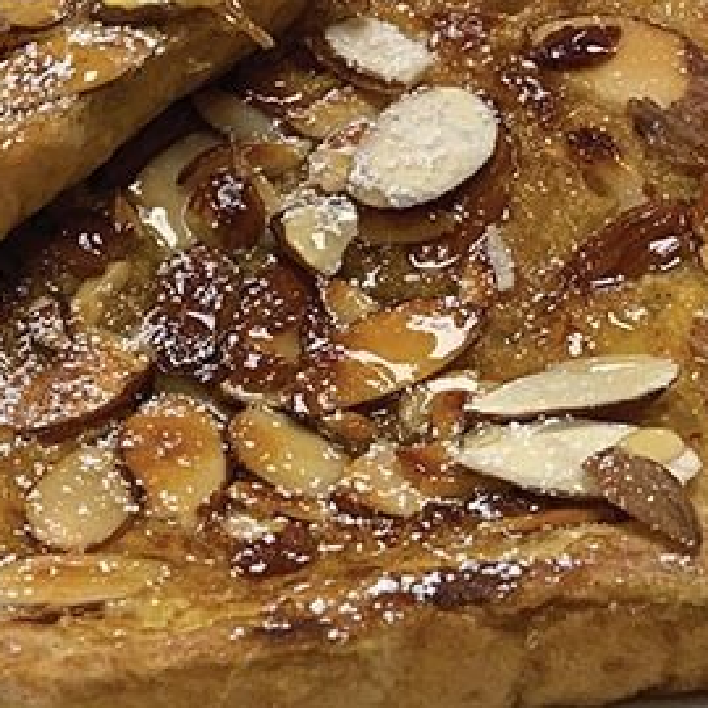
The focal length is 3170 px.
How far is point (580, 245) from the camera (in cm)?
30.5
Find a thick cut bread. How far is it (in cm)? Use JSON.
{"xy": [350, 433], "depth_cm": 29.0}
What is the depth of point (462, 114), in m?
0.311
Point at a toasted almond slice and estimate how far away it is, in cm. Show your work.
Location: (578, 386)
Opposite edges: (468, 407), (677, 368)
Apparent span = √((677 - 468)² + (407 - 368)²) = 213 px
Physical span ≈ 1.9 cm
Depth = focal length · physical span / apparent span = 3170 · 1.9 / 213 = 28.3 cm
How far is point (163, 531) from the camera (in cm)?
28.5
